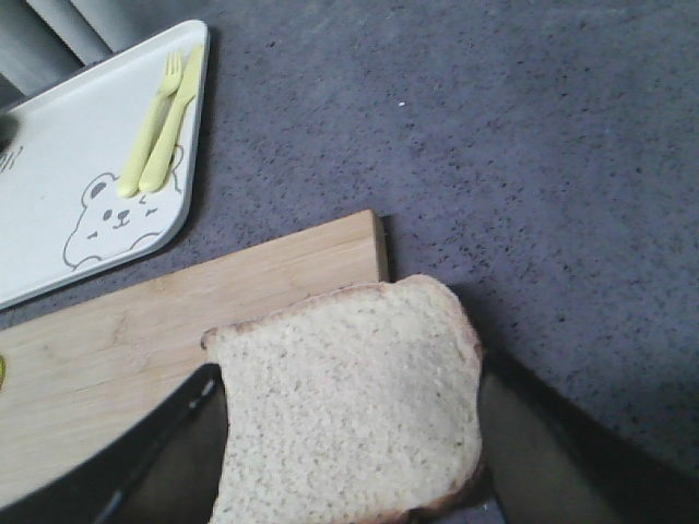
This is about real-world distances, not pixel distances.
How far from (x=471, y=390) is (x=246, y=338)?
0.384 ft

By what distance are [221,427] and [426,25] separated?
36.1cm

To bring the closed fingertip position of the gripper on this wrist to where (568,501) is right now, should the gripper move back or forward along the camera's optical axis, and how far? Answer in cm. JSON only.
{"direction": "back", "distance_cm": 4.4}

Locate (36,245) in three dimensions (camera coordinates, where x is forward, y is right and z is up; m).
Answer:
(0.451, -0.257, 0.004)

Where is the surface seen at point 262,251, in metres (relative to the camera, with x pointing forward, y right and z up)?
(0.320, -0.050, -0.001)

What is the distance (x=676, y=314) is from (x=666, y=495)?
0.629 feet

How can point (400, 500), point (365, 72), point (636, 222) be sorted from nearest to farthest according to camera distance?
point (400, 500) < point (636, 222) < point (365, 72)

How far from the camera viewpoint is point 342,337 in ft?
0.821

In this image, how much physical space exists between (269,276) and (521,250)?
139mm

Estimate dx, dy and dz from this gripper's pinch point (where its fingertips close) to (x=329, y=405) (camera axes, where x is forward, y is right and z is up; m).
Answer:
(0.121, -0.010, -0.037)

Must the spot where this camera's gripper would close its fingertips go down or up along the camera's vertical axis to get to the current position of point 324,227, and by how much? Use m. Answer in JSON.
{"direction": "up", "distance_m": 0.044}

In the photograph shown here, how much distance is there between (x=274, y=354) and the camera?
0.859ft

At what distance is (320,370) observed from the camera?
0.811ft

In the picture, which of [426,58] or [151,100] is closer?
[426,58]

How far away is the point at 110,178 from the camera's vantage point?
45.8 centimetres

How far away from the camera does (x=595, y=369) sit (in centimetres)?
22.9

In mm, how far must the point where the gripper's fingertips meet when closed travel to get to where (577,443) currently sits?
50

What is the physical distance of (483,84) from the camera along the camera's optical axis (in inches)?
13.40

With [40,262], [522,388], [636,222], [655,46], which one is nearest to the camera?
[522,388]

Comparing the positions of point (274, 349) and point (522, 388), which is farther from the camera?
point (274, 349)

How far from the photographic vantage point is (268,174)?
0.382m

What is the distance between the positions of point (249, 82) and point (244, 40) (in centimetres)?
6.4

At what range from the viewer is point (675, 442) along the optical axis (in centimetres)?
20.4

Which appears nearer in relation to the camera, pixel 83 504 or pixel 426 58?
pixel 83 504

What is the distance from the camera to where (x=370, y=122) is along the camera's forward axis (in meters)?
0.365

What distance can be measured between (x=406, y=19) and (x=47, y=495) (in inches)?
15.95

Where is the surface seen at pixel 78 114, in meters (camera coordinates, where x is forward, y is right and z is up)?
(0.543, -0.268, 0.135)
